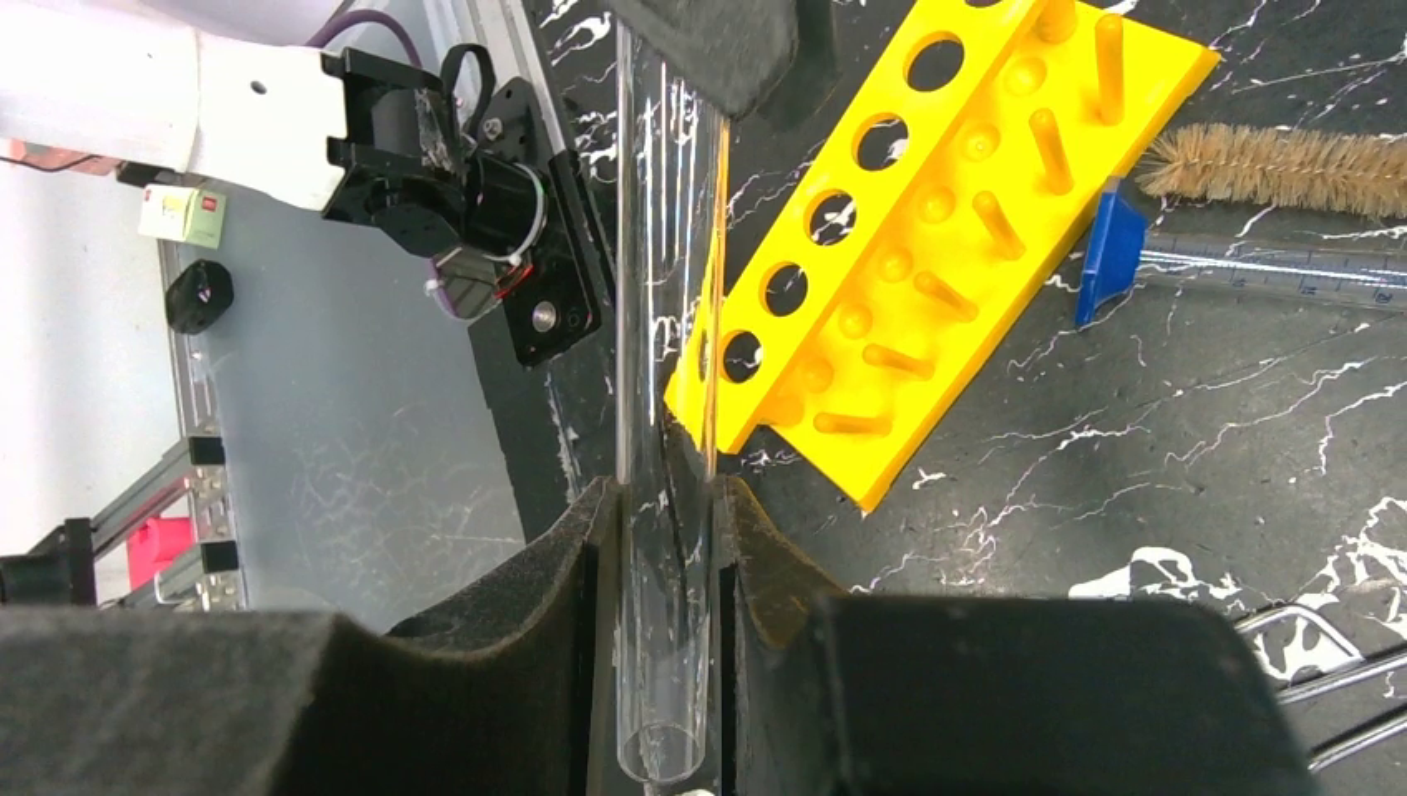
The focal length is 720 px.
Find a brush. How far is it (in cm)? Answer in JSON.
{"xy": [1311, 169], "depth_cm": 25.0}
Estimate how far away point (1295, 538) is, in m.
0.26
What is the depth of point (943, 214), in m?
0.32
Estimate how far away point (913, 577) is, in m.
0.34
